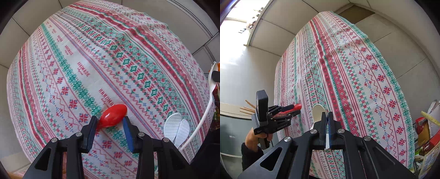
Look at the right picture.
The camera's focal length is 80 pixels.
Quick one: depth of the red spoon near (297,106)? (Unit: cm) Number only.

29.4

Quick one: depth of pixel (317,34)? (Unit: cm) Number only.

31.8

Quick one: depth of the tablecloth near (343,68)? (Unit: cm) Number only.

21.0

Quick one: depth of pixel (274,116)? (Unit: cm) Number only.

22.4

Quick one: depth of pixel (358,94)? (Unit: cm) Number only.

17.9

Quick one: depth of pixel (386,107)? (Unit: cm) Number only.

13.6

